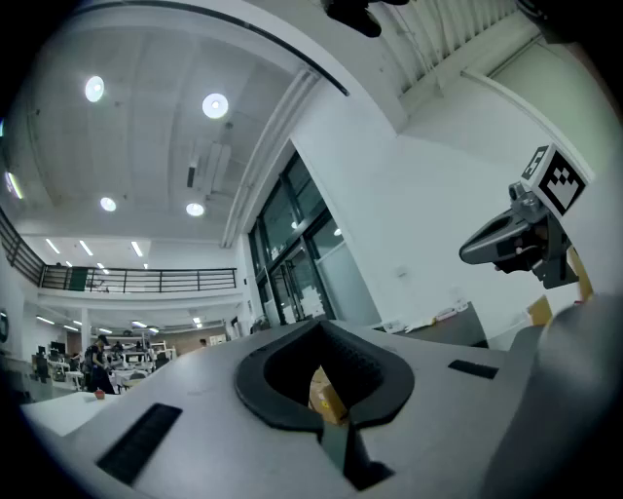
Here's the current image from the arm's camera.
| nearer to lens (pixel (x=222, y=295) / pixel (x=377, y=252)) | Pixel (x=377, y=252) |
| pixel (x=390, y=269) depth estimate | 1.27 metres |
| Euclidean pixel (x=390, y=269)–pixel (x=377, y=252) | 0.21 metres |
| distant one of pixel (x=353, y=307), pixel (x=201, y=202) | Pixel (x=201, y=202) |
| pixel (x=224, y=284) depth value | 4.49 metres |
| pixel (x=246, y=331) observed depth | 4.13 metres |
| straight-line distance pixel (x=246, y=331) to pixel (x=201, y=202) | 4.46 metres |
